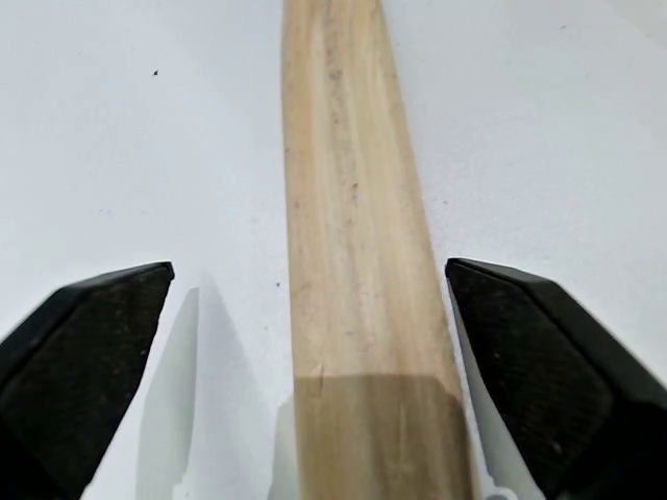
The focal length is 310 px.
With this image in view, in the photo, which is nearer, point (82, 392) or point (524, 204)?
point (82, 392)

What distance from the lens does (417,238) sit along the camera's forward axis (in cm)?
9.2

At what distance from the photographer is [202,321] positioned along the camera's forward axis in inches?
4.45

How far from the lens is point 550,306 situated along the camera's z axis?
0.060 metres

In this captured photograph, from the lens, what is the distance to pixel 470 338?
3.32 inches

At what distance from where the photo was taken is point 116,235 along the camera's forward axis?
125 mm

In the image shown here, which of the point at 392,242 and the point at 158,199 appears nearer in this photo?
the point at 392,242

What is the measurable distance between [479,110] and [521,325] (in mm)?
93

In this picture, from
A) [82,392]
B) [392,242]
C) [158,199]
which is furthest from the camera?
[158,199]

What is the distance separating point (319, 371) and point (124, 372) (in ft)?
0.153

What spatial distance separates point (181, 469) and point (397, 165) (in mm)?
116

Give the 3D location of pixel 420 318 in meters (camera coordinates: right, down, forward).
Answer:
(0.024, 0.015, 0.082)

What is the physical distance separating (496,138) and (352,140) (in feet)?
0.194

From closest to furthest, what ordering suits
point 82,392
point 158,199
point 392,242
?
point 82,392
point 392,242
point 158,199

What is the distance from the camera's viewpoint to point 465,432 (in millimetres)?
79

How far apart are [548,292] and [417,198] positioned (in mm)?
49

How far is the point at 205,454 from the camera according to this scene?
0.099 metres

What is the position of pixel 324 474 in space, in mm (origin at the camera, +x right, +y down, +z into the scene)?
(-1, 51, 75)

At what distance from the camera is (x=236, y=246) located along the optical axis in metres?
0.117

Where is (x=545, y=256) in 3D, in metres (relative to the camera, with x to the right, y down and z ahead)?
(0.073, -0.002, 0.107)

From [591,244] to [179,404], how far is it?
147 millimetres

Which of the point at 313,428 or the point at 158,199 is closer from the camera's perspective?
the point at 313,428

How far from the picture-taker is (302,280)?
90 mm
